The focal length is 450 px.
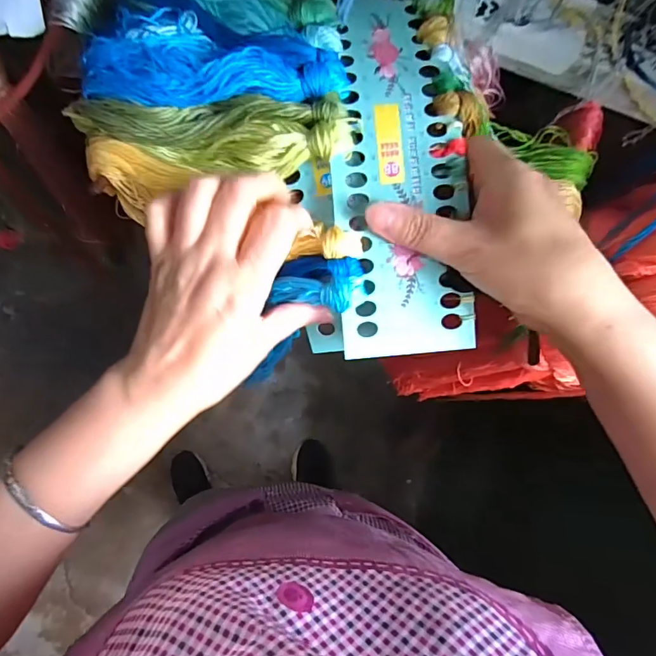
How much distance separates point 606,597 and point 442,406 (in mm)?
647

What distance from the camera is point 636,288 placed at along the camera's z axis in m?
0.376

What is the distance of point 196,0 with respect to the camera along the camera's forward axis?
0.308 m

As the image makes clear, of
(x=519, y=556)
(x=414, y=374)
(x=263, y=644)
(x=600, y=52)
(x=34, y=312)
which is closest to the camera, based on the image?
(x=263, y=644)

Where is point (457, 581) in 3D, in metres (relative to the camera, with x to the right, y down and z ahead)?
(0.064, 0.128, 0.233)

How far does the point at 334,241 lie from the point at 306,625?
0.204 m

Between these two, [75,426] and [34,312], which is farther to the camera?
[34,312]

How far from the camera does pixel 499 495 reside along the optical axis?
904 mm

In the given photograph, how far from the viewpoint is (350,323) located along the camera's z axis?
0.957ft

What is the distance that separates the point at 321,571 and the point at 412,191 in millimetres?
225

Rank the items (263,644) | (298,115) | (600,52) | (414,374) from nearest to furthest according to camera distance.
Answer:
1. (263,644)
2. (298,115)
3. (600,52)
4. (414,374)

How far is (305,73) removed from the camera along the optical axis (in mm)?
288

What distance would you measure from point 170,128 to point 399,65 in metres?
0.151

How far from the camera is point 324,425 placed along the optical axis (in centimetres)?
134.7

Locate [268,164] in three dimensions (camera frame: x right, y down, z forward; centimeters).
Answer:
(-4.0, -10.3, 29.3)

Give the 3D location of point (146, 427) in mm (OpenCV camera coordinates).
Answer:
(-108, 59, 252)

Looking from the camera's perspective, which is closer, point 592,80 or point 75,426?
point 75,426

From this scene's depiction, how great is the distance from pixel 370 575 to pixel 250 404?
3.507 feet

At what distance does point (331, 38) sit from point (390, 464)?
1205 mm

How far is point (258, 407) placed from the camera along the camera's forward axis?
4.176ft

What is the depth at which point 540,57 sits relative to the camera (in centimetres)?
37.5

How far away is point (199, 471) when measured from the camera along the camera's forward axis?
118.6cm
